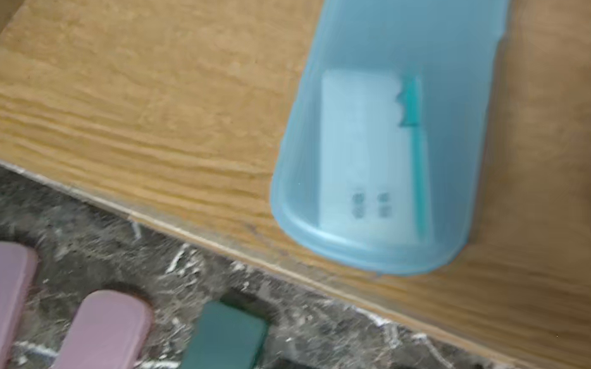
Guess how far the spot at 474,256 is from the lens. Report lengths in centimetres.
15.7 cm.
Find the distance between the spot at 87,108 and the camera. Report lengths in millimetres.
212 mm.
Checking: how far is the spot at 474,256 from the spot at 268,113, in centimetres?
10.3 cm.
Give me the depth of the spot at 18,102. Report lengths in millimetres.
220 mm.
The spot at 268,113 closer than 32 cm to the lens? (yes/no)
Yes.
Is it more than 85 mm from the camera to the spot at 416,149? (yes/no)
Yes.
